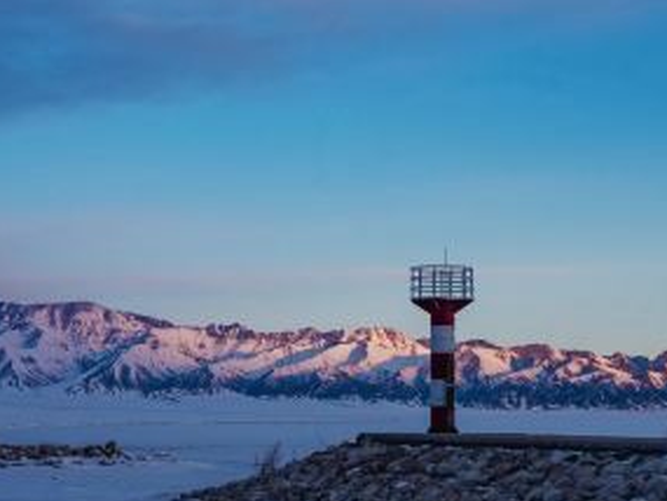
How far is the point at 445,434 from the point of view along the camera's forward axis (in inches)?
1246

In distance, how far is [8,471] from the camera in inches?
1789

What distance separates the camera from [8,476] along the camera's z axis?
142ft

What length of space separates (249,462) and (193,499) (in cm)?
1913

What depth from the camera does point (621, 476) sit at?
21354mm

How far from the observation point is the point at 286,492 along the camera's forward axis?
1177 inches

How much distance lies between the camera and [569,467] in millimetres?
23316

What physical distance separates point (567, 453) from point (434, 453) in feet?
15.0

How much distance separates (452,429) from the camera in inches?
1342

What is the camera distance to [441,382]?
113 feet

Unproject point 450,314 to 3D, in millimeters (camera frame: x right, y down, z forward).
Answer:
(2827, 1550, 34929)

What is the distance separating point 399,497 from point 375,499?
2.46 feet

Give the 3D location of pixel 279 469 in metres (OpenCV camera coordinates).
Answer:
(-1.23, 4.98, 33.12)

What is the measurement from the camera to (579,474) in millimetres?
22439

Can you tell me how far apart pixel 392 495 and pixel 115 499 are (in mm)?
10731

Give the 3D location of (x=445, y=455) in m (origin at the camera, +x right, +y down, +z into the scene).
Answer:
(2.18, 3.97, 28.20)
